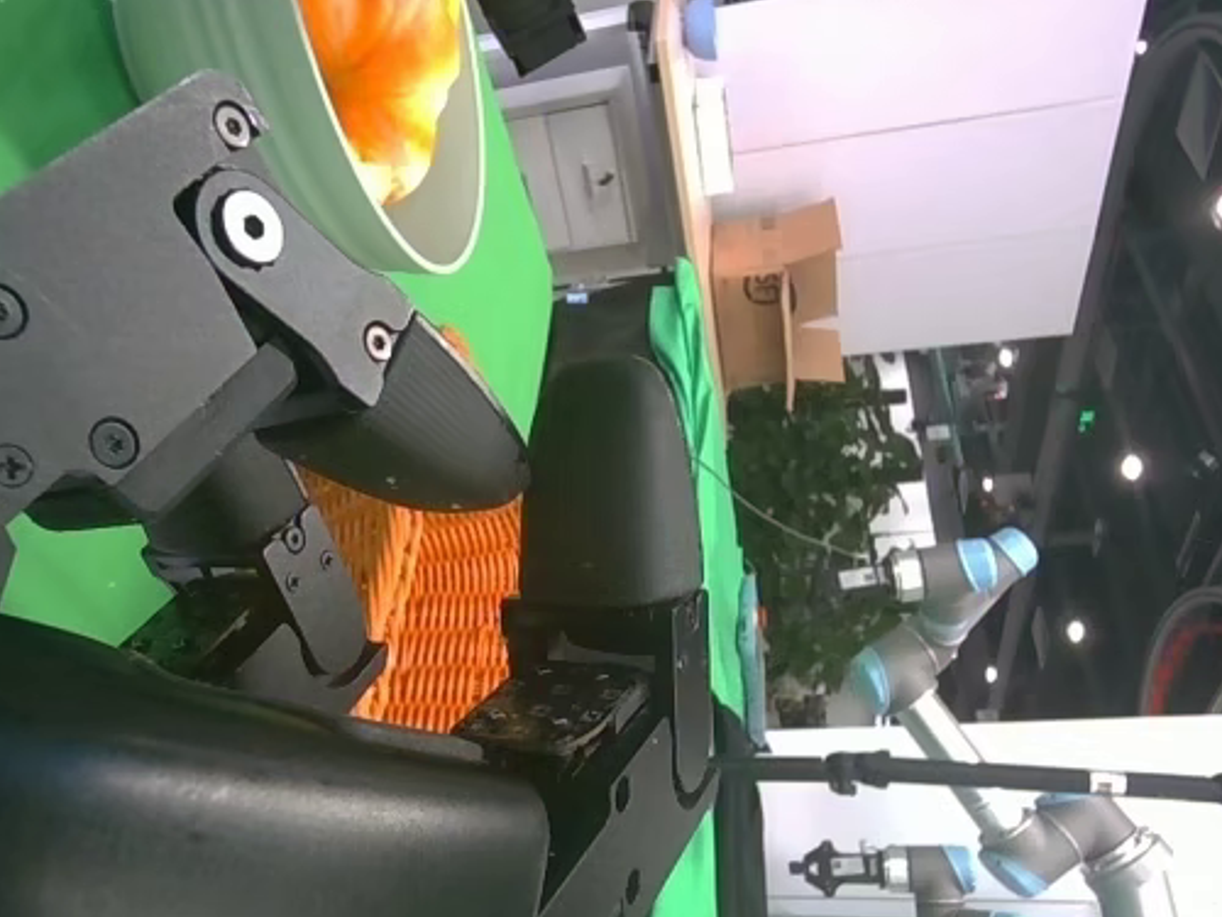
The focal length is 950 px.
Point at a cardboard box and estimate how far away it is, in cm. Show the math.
Location: (773, 265)
Edge pixels: (775, 217), (778, 383)
Apparent size = sqrt((778 - 775)**2 + (383 - 217)**2) = 166 px
True size ~ 44.6 cm
Depth = focal length * true size / apparent size = 950 * 44.6 / 166 = 255.2 cm
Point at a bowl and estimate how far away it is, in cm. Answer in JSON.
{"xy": [174, 33], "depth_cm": 29.5}
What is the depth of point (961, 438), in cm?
593.0
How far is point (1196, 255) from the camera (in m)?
4.602
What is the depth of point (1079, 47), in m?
2.278
